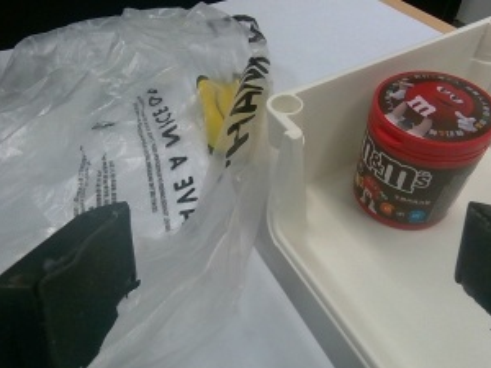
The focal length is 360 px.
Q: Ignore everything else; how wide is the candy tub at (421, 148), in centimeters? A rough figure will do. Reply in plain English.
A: Edge to edge, the candy tub at (421, 148) spans 6 centimeters.
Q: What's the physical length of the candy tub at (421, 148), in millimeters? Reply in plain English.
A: Based on the photo, the length of the candy tub at (421, 148) is estimated at 93 millimeters.
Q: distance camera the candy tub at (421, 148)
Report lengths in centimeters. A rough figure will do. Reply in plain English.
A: The depth of the candy tub at (421, 148) is 17 centimeters.
